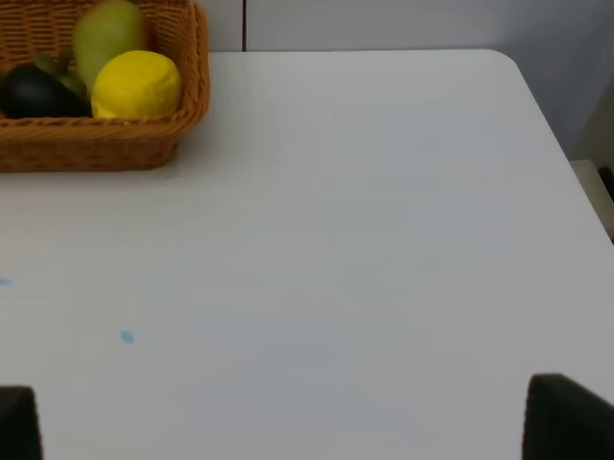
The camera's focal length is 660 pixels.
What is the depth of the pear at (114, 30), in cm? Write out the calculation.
Physical size ≈ 7.0 cm
Edges: (76, 62), (140, 10)
Size in the image = sqrt((140 - 76)^2 + (62 - 10)^2) = 82 px
Depth = focal length * physical size / size in the image = 660 * 7.0 / 82 = 56.3 cm
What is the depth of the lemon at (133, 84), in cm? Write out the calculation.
Physical size ≈ 6.7 cm
Edges: (94, 84), (182, 84)
Size in the image = 182 - 94 = 88 px
Depth = focal length * physical size / size in the image = 660 * 6.7 / 88 = 50.2 cm
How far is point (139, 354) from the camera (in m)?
0.426
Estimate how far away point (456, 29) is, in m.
0.669
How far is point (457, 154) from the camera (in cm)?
57.2
